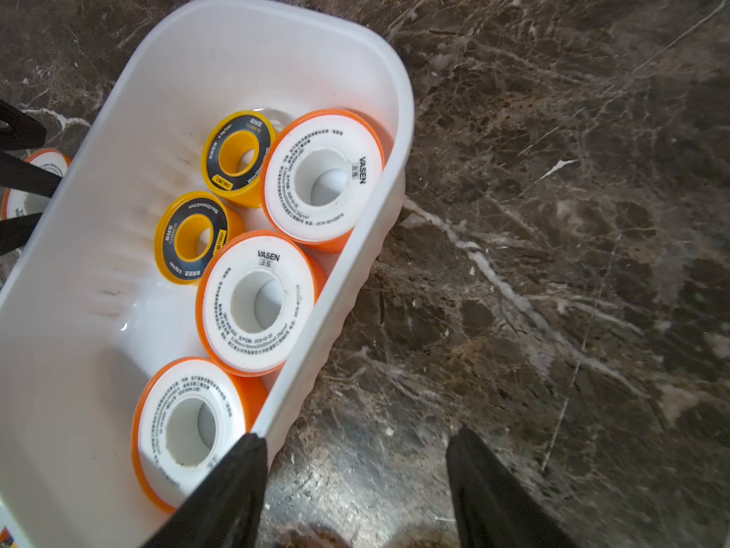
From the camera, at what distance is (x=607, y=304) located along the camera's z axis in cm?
14.7

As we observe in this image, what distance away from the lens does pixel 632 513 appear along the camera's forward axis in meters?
0.132

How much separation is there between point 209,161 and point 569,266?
0.696ft

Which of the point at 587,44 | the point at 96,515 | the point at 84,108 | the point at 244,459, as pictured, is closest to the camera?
the point at 244,459

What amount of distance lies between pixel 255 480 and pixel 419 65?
0.216 metres

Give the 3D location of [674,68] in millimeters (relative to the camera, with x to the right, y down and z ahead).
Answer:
(155, -96, 157)

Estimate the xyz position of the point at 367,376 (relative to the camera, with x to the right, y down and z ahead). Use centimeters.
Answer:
(0.1, 5.1, 16.7)

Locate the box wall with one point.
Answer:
[346, 295]

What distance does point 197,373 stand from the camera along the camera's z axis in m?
0.163

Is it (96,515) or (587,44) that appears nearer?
(96,515)

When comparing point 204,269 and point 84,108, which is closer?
point 204,269

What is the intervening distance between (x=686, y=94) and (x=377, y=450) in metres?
0.225

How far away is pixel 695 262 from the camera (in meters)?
0.141

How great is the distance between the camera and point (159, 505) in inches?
6.07

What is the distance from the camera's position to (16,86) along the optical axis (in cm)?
29.9

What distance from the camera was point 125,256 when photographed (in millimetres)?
193

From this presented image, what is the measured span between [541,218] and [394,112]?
0.296 ft

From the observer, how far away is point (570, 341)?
0.148 m
